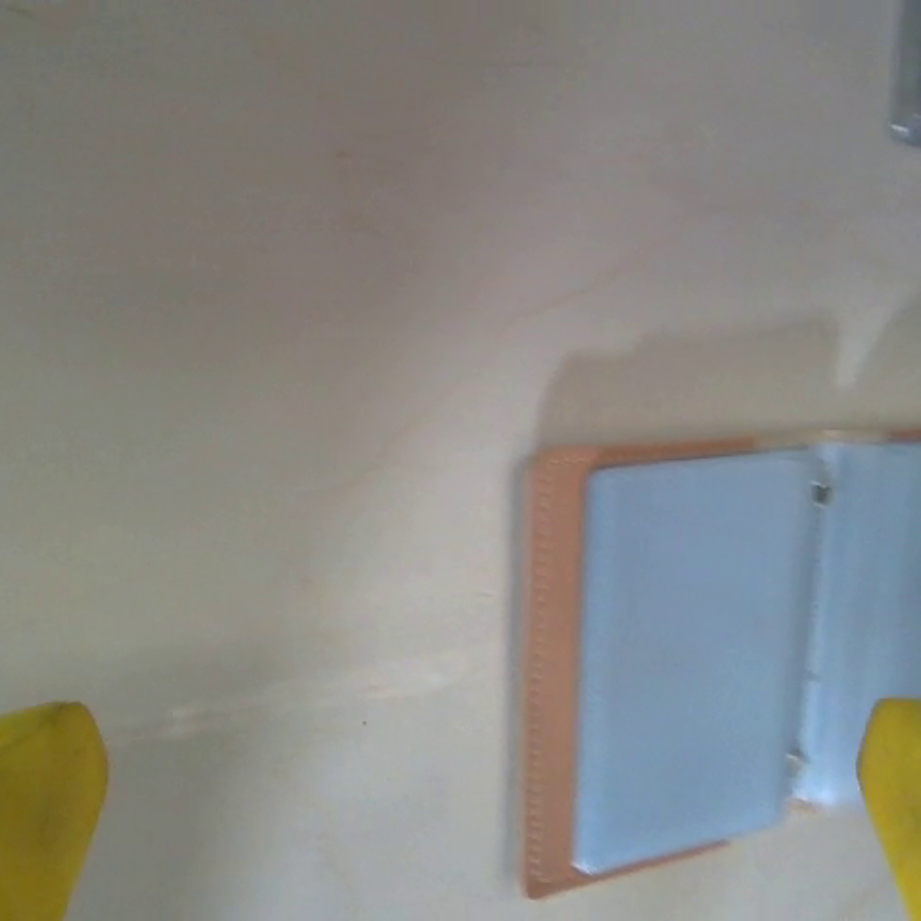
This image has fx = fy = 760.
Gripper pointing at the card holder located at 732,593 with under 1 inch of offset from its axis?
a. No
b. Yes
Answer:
a
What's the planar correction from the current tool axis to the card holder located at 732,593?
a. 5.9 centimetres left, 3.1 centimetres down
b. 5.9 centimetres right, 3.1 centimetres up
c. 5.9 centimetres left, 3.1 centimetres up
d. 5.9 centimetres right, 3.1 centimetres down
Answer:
d
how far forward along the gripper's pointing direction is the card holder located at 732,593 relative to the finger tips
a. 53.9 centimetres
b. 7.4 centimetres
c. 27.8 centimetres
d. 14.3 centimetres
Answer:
b
